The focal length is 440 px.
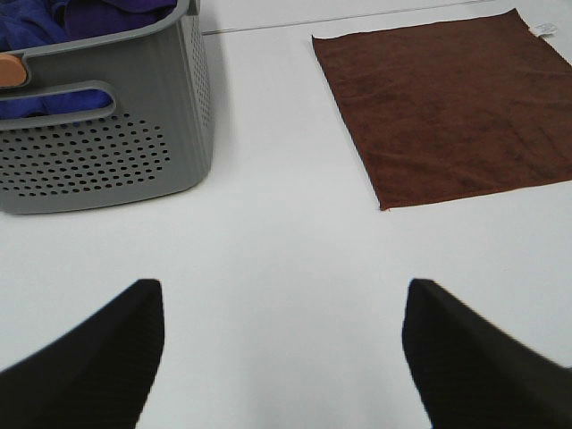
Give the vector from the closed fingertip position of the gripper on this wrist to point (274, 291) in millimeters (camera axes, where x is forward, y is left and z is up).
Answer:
(280, 9, -56)

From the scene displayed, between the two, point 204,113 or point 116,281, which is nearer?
point 116,281

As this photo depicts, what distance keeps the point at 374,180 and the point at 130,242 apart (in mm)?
263

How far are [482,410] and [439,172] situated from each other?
17.10 inches

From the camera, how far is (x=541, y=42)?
0.645m

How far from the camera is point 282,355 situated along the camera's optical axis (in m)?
0.364

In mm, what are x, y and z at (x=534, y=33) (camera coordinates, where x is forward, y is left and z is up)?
(660, -370, 239)

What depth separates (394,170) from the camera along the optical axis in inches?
19.43

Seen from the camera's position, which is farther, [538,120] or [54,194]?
[538,120]

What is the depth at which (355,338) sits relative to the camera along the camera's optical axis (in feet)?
1.219

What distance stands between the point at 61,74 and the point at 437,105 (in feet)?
1.406

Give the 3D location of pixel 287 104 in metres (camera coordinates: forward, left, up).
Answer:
(0.573, -0.004, 0.118)

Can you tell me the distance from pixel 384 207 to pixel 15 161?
1.157 ft

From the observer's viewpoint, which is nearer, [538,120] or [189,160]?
[189,160]

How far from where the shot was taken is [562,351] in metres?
0.360

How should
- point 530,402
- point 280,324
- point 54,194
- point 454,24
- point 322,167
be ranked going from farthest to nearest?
point 454,24
point 322,167
point 54,194
point 280,324
point 530,402

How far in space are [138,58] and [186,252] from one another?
18.4cm

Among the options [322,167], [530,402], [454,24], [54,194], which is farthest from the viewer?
[454,24]

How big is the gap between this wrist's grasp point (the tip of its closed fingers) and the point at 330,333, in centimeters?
27.0

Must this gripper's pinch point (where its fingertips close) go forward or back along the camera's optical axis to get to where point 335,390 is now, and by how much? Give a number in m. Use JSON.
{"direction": "forward", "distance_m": 0.225}

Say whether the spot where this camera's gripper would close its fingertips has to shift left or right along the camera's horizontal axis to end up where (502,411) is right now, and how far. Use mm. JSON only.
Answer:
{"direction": "right", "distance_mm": 36}

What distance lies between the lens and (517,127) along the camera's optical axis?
0.532m

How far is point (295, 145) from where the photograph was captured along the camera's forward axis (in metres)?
0.524

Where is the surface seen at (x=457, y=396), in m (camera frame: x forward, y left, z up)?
(0.091, -0.035, -0.041)

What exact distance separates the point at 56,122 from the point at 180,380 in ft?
0.765

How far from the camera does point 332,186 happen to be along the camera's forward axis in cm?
48.1

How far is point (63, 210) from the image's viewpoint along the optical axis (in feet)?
1.509
